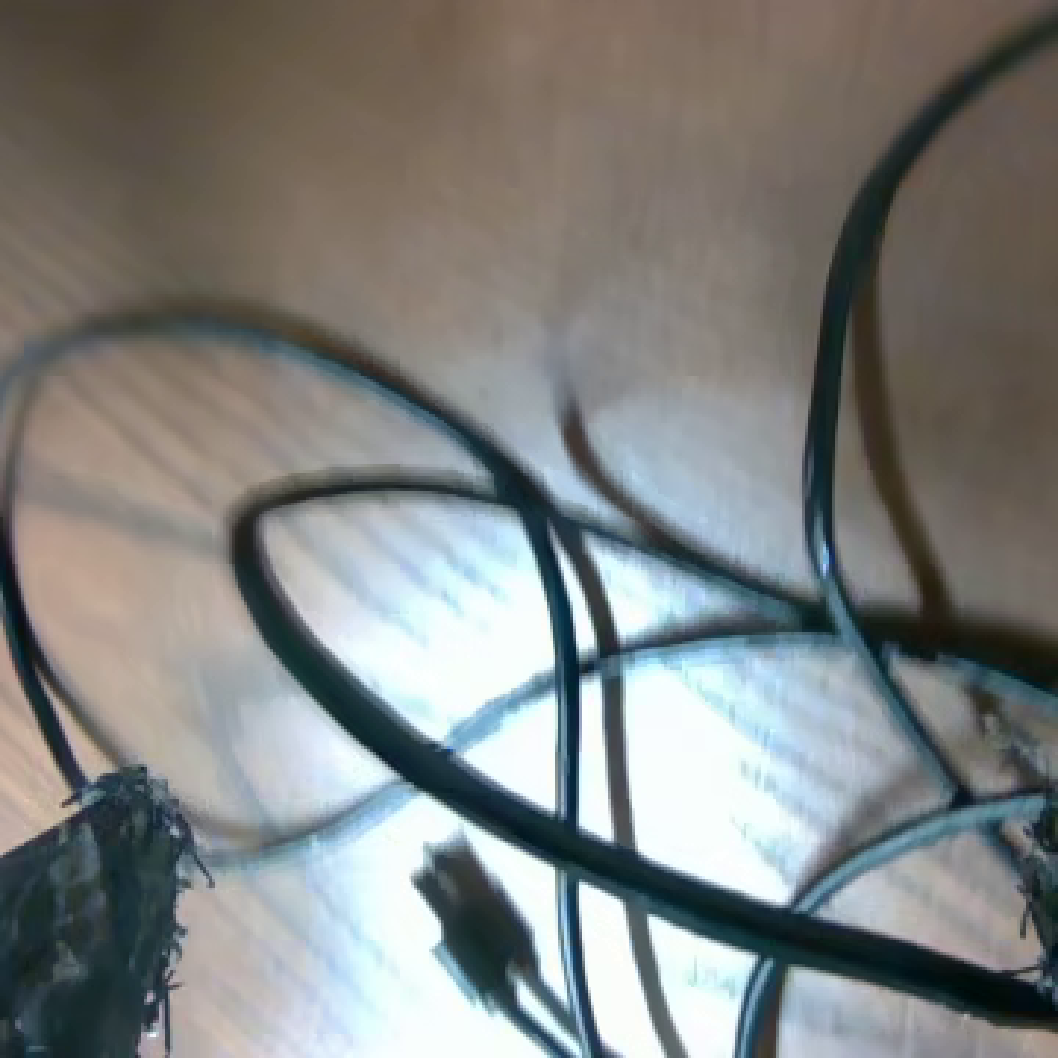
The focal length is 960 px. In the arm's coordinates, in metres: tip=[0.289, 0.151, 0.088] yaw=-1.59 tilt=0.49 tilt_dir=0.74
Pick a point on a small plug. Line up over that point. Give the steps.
Small plug: pixel (486, 953)
Spot straight below the gripper: (755, 663)
Gap right in the image ≈ -0.059 m
Gap up in the image ≈ -0.071 m
Image right, in the arm's axes = (cos(yaw), sin(yaw)) = (cos(-1.59), sin(-1.59)) = (-0.019, -1.000)
Image up, in the arm's axes = (-sin(yaw), cos(yaw)) = (1.000, -0.019)
Move = gap right × image right + gap up × image up = -0.059 × (-0.019, -1.000) + (-0.071) × (1.000, -0.019) = (-0.070, 0.060) m
Goal = tip + move = (0.289, 0.151) + (-0.070, 0.060) = (0.219, 0.211) m
Distance to move = √((-0.070)² + 0.060²) = 0.092 m
Lined up already (within 0.02 m)? 0.092 ≥ 0.02, so no
